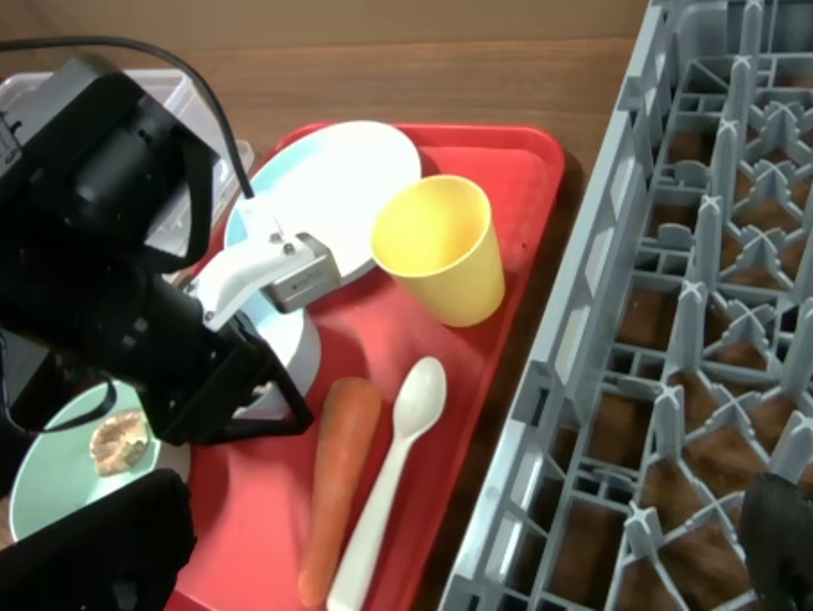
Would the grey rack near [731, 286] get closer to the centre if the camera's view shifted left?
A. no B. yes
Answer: A. no
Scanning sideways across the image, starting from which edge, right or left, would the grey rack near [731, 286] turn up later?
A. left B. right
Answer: A. left
